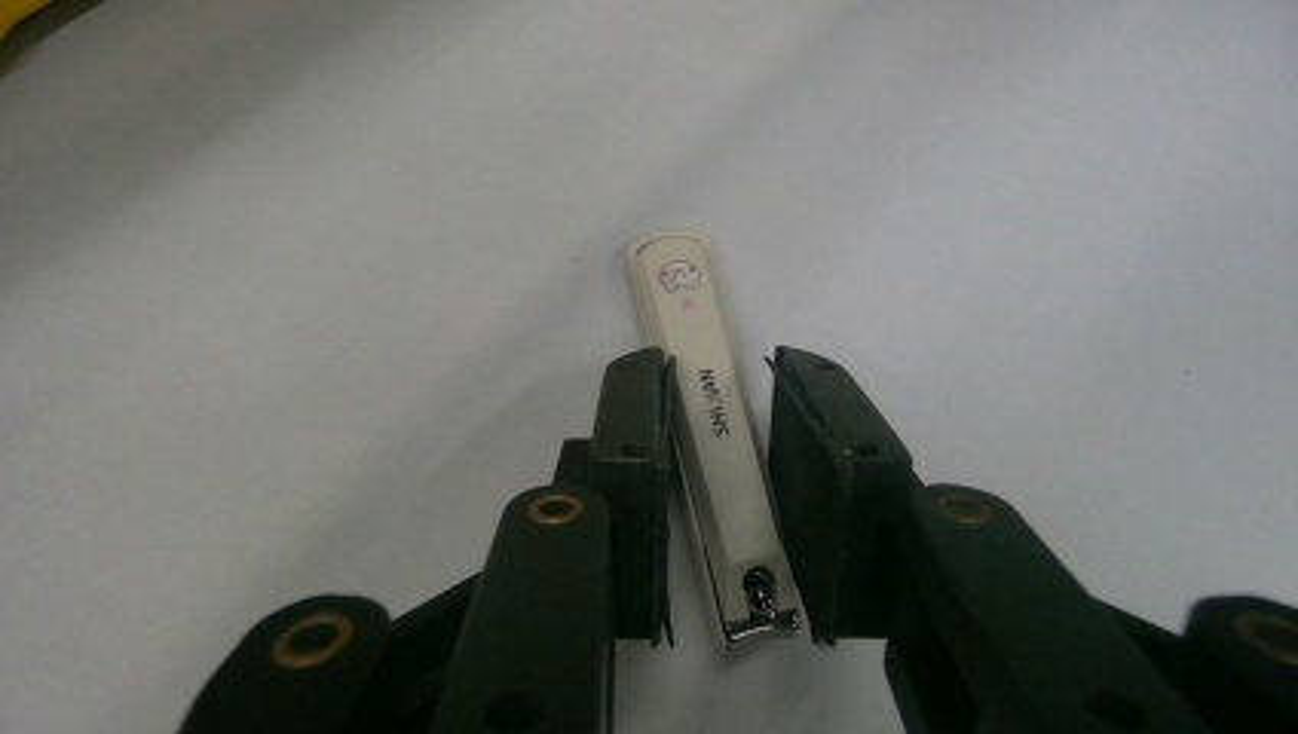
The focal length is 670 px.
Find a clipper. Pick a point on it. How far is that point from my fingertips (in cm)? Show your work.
Where the fingertips would meet: pixel (706, 411), depth: about 11.4 cm
Clipper: pixel (751, 591), depth: about 8.6 cm
Ahead = object depth - fingertip depth = 8.6 - 11.4 = -2.8 cm
Right of the fingertips: about 0.4 cm
Down from the fingertips: about 2.2 cm
Distance = sqrt(ahead^2 + right^2 + down^2) = sqrt((-2.8)^2 + 0.4^2 + 2.2^2) = 3.6 cm
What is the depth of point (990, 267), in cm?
12.7
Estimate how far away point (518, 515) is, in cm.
6.8
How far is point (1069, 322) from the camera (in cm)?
12.3
